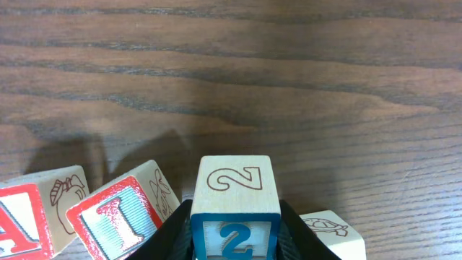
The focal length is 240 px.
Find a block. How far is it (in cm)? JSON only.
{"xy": [234, 209], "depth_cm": 7.7}
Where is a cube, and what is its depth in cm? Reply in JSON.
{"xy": [116, 219], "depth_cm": 8.7}
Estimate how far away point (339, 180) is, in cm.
12.6
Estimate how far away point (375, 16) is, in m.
0.121
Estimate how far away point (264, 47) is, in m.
0.118
